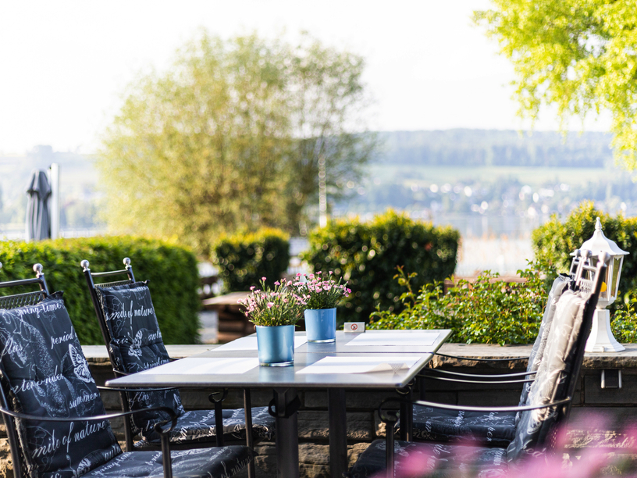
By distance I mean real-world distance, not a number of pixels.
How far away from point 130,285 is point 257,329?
1.02m

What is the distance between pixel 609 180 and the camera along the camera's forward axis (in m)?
31.5

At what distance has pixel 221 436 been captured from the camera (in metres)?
2.62

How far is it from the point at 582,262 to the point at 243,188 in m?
18.4

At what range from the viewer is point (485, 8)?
9.77 meters

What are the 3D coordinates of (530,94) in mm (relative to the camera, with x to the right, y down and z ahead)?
(3304, -2258, 10019)

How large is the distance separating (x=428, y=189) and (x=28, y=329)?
4765 cm

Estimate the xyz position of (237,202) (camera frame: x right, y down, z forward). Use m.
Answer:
(-2.56, -1.15, 20.18)

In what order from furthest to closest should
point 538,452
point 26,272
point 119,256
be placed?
point 119,256 > point 26,272 > point 538,452

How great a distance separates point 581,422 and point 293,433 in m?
1.52

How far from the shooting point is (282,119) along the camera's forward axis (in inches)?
830

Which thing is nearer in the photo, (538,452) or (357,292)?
(538,452)

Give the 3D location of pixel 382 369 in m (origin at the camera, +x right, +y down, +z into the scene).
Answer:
(0.21, 0.43, 2.10)

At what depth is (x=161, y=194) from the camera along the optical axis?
19.7 metres

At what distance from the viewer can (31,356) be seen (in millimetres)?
2107

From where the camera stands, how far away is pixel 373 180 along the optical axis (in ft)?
81.4

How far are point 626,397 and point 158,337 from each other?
86.8 inches

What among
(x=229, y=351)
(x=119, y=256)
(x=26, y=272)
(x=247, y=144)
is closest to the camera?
(x=229, y=351)

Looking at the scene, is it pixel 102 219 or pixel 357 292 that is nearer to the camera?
pixel 357 292

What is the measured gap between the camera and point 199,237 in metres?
20.0

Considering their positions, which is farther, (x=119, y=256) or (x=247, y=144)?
(x=247, y=144)

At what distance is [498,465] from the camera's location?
210 centimetres

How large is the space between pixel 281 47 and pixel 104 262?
16976 mm
